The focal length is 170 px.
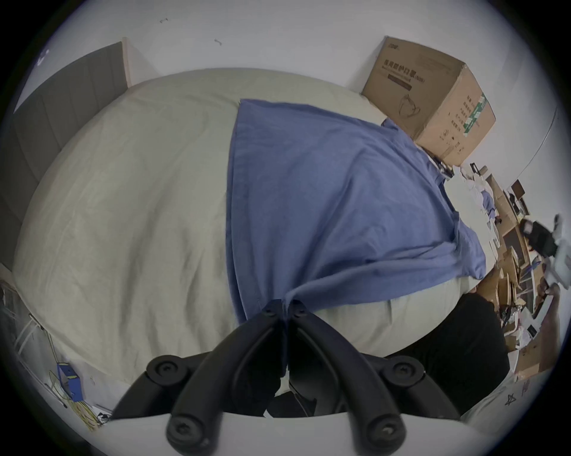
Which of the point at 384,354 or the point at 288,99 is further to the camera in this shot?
the point at 288,99

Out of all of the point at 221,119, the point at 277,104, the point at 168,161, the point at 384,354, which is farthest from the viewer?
the point at 277,104

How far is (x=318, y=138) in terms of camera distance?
292 millimetres

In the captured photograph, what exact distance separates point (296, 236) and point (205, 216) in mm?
104

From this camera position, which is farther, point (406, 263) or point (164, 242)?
point (406, 263)

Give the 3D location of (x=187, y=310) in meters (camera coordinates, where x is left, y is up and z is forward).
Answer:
(0.090, -0.074, 0.126)

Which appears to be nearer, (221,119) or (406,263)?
(406,263)

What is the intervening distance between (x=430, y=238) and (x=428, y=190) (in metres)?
0.152

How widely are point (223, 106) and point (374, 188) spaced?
1.213ft

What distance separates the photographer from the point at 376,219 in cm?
22.0

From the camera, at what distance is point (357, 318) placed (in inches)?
6.16

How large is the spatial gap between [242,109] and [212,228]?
0.980 feet

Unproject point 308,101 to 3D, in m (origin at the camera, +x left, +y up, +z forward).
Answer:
(-0.070, 0.389, 0.420)

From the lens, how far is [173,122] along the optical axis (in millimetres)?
254

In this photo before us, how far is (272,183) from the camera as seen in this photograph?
211 mm

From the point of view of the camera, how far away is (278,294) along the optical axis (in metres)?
0.151

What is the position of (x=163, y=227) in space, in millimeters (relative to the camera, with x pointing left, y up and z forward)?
(136, 2, 157)

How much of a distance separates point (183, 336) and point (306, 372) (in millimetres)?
115

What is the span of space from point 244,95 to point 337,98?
1.309ft

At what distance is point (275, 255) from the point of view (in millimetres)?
168

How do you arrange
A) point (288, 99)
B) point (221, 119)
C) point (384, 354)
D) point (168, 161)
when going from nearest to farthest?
point (384, 354) < point (168, 161) < point (221, 119) < point (288, 99)

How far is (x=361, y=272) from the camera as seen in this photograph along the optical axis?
0.550ft

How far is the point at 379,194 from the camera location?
0.817 ft
